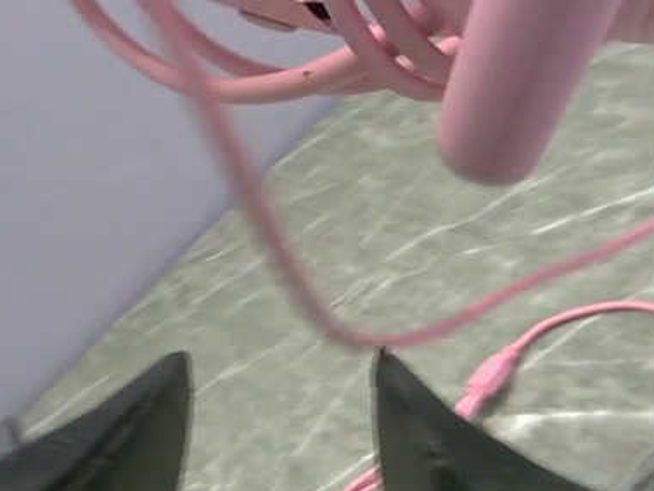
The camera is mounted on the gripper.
Judging by eye, pixel 45,89 is 0.552 metres from the camera.
Between pixel 203,313 and pixel 647,448, the one that lies farther from the camera is pixel 203,313.
Between pixel 208,344 and pixel 339,331, the one more in the foreground is pixel 339,331.
Relative to the camera, pixel 239,280 sits at a depth of 0.558 metres.
